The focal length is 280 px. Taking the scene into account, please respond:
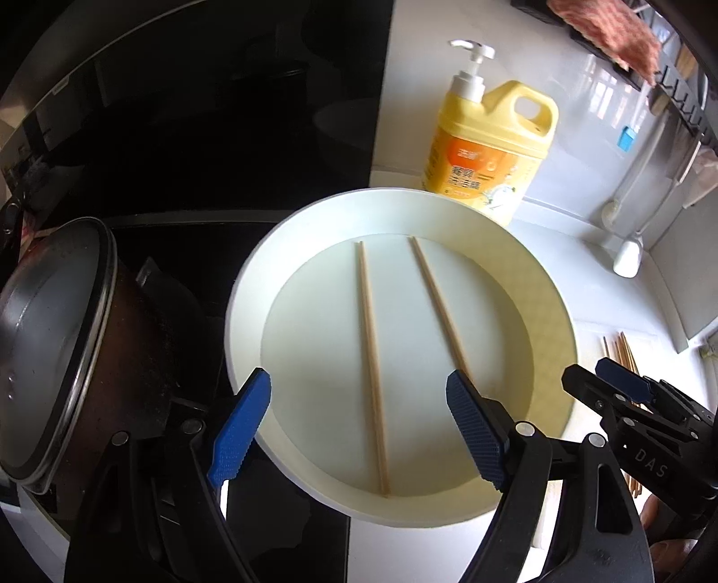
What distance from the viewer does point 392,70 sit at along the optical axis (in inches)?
9.38

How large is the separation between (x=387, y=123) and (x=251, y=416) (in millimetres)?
353

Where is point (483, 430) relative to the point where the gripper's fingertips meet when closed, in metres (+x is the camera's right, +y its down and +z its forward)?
(0.040, 0.007, -0.056)

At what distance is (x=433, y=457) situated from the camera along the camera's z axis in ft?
0.601

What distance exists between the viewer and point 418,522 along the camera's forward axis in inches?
4.42

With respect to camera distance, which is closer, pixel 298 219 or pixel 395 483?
pixel 395 483

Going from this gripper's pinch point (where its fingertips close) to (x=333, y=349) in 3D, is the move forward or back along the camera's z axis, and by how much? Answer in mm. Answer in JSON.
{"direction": "forward", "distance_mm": 94}

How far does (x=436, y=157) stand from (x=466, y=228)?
0.280ft

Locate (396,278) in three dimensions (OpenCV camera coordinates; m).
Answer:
(0.037, -0.022, 0.269)

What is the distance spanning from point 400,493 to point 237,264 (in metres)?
0.279

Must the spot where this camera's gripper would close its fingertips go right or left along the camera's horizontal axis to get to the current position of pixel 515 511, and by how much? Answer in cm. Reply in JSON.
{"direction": "right", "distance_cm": 3.5}

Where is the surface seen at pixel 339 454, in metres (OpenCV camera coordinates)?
(-0.014, 0.112, 0.179)

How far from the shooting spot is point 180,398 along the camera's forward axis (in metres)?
0.159

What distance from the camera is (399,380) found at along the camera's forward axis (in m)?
0.216

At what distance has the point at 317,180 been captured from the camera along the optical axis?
29.3 centimetres

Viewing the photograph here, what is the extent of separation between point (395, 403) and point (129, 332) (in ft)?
0.626

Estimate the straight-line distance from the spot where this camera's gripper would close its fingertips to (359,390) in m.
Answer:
0.085

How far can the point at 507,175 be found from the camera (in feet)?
0.851

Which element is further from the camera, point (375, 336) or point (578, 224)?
point (578, 224)

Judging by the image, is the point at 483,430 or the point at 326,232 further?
the point at 326,232

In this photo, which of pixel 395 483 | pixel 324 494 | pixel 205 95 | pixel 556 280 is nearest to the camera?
pixel 324 494

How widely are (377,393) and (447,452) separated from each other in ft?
0.248

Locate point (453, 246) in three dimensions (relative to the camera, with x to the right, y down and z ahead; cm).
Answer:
(10.6, -6.1, 29.7)

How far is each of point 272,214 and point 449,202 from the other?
216 millimetres

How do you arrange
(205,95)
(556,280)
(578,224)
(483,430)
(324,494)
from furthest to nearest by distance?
(578,224) > (556,280) > (205,95) > (324,494) > (483,430)

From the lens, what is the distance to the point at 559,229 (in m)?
0.397

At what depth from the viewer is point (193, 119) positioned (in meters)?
0.214
